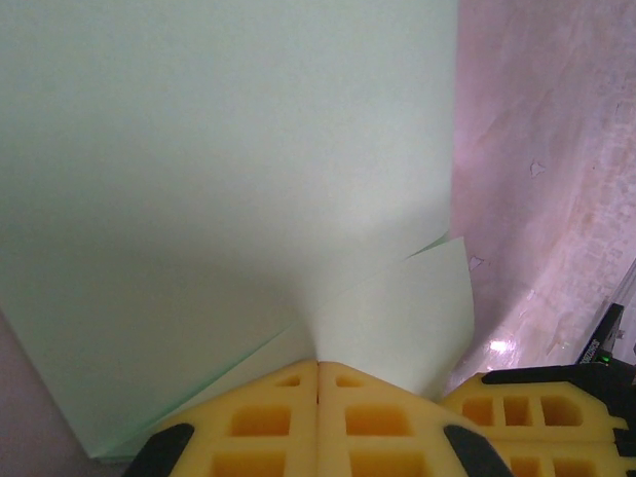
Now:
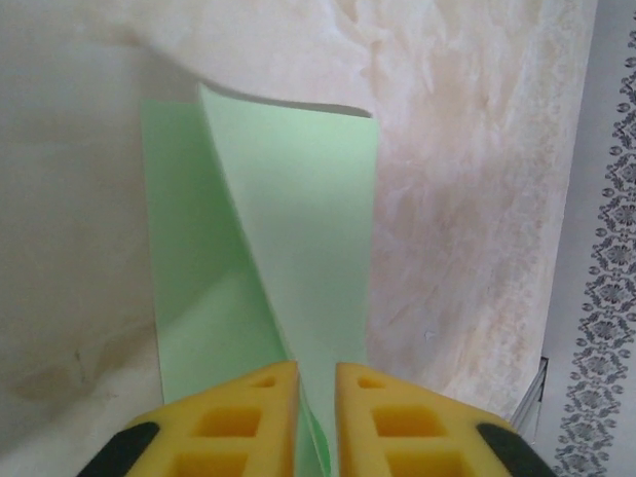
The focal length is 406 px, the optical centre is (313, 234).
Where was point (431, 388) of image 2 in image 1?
[535, 249]
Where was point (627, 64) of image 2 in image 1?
out of view
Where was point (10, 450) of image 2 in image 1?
out of view
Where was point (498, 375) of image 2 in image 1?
[613, 234]
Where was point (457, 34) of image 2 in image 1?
out of view
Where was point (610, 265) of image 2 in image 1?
out of view
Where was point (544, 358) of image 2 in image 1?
out of view
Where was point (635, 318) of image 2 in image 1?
out of view
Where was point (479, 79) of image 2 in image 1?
out of view
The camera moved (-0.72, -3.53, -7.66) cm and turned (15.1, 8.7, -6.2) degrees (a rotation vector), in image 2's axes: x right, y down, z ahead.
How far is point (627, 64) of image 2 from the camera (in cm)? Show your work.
In image 1: out of view, so can't triangulate
Depth by eye ~ 55.0 cm
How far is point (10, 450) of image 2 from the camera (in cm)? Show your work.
In image 1: out of view, so can't triangulate
Depth by eye ~ 8.3 cm
